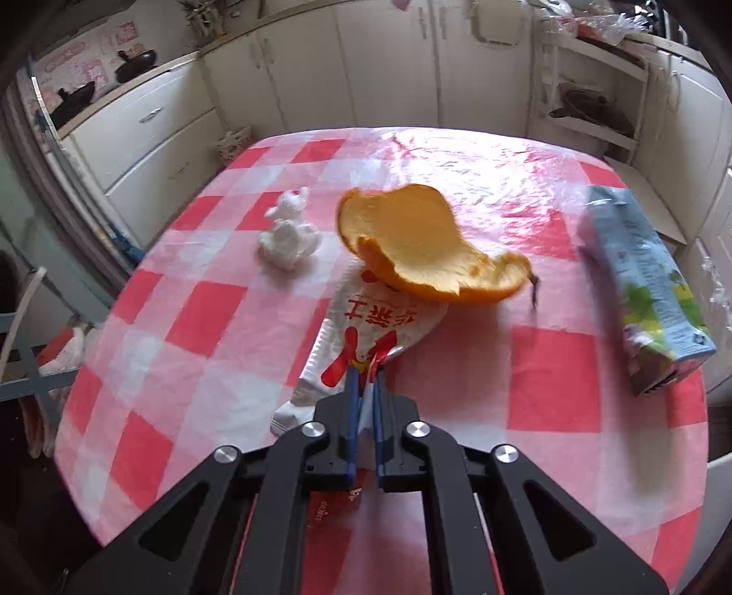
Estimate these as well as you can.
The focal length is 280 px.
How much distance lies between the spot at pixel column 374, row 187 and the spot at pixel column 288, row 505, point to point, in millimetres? About 230mm, straight-line.
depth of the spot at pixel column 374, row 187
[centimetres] It's 22.6cm away.
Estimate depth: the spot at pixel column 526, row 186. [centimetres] 20.4cm from the camera.
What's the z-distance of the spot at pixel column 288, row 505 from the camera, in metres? I'd say 0.049m.
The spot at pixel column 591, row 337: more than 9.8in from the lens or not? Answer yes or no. No
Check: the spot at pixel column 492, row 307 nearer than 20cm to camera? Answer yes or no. Yes
